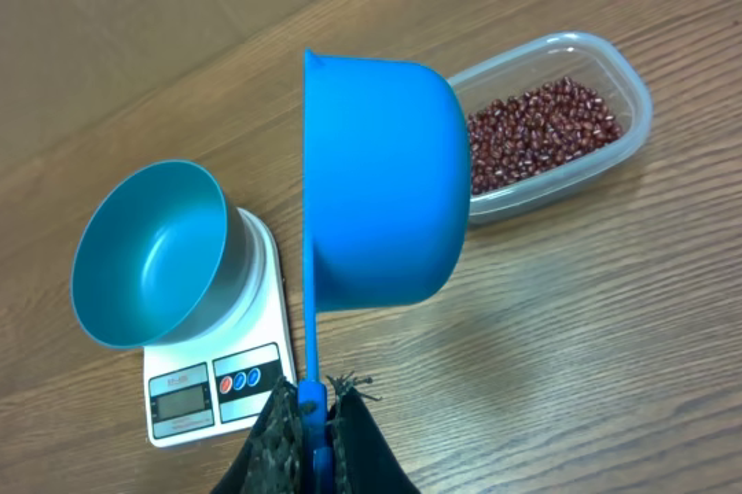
- What's the offset between my fingertips and the bowl at (x=569, y=54), per axis of my own frame? Roughly is fine.
- right: 18 cm, up: 6 cm, forward: 29 cm
- Estimate the distance from the fingertips to the scale at (x=212, y=375). Roughly is fine.
- 34 cm
